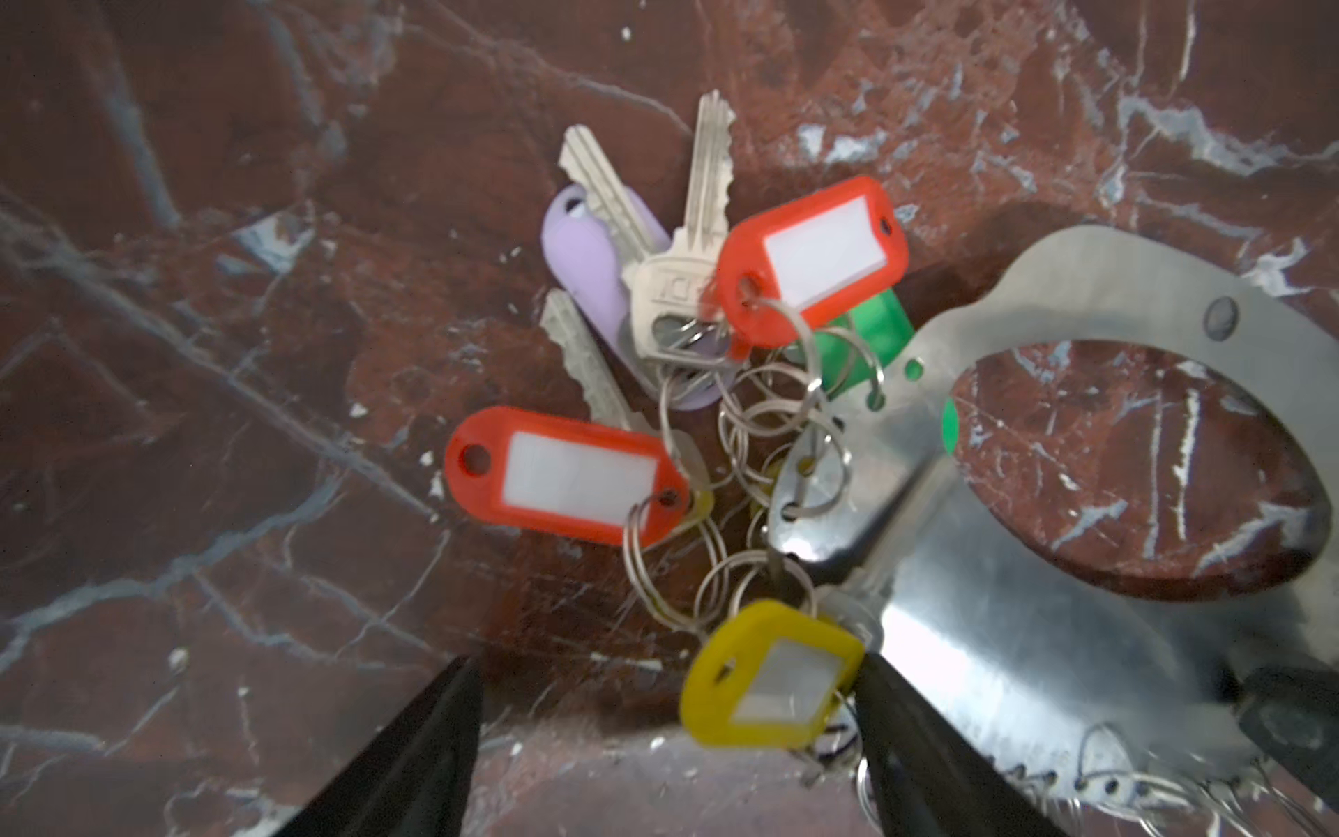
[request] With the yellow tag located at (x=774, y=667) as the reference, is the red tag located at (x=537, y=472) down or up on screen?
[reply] up
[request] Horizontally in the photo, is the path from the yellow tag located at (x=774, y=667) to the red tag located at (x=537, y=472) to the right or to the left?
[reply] left
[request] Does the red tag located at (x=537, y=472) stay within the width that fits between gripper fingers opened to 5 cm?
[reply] yes
